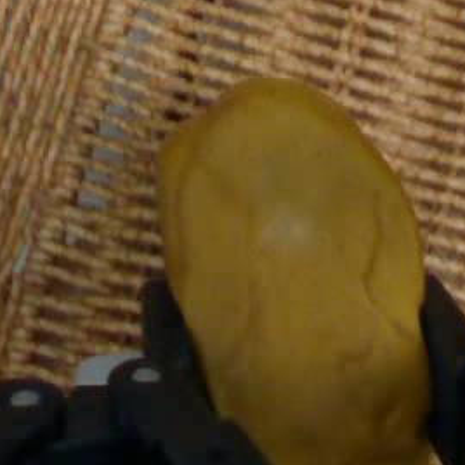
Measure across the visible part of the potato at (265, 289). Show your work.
Physical span ≈ 4.2 cm
Endpoints: (172, 294), (423, 282)
Span in pixels = sqrt((423 - 172)^2 + (294 - 282)^2) = 251 px
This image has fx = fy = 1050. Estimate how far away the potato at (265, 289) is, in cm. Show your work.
Depth = focal length * physical span / span in pixels = 1050 * 4.2 / 251 = 17.6 cm
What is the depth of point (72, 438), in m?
0.142
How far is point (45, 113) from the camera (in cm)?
25.3
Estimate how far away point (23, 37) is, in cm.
25.3
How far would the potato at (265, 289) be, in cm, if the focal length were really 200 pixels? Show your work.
Depth = focal length * physical span / span in pixels = 200 * 4.2 / 251 = 3.3 cm
